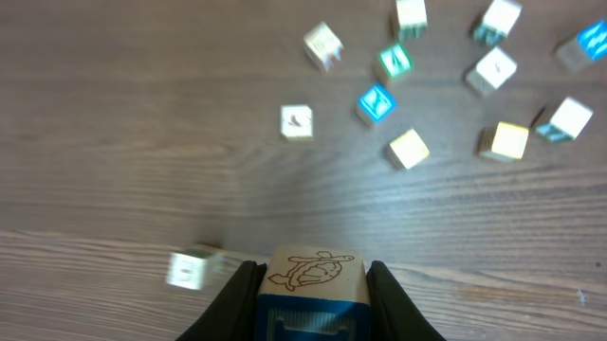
At what distance from the camera does the spot at x=17, y=17 appear? Answer in a sentence.
Answer:
The depth is 0.407 metres.
What depth would a depth sensor at the camera report for the spot at x=492, y=115? Tell me briefly.
Answer:
Approximately 0.343 metres.
Checking: how far is the spot at x=473, y=30 from my camera right now? Tell me briefly.
Answer:
Somewhere near 0.345 metres.
